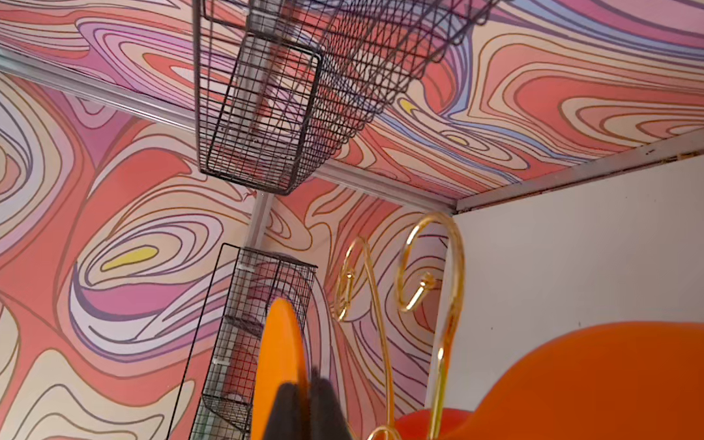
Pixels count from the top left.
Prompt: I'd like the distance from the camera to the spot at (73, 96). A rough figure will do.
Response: Approximately 30in

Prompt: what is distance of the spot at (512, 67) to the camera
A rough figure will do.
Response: Approximately 19in

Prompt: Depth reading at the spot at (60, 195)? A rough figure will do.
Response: Approximately 29in

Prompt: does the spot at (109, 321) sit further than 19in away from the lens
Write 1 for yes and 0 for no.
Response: 1

